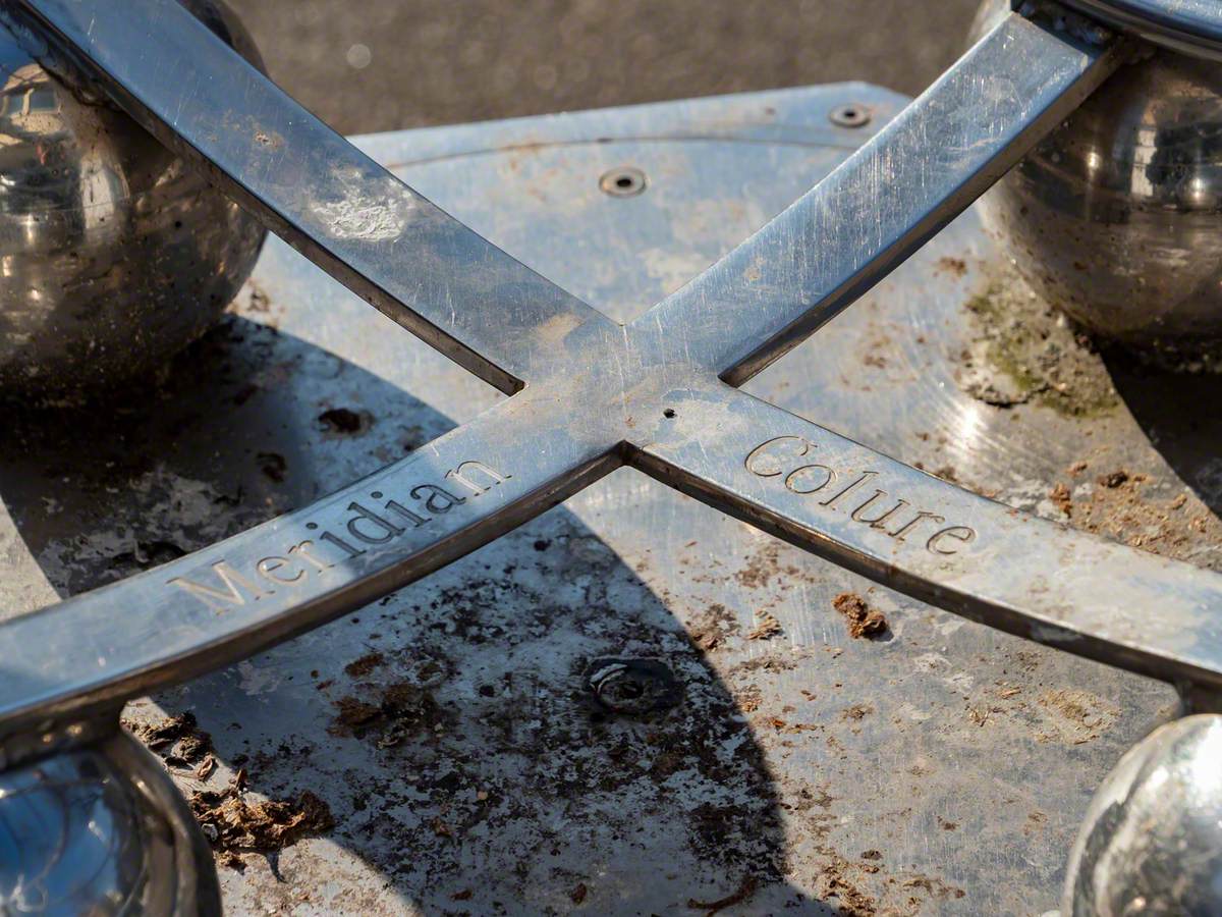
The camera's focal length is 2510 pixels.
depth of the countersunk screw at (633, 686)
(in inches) 20 inches.
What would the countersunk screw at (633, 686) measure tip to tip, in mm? 20 millimetres.
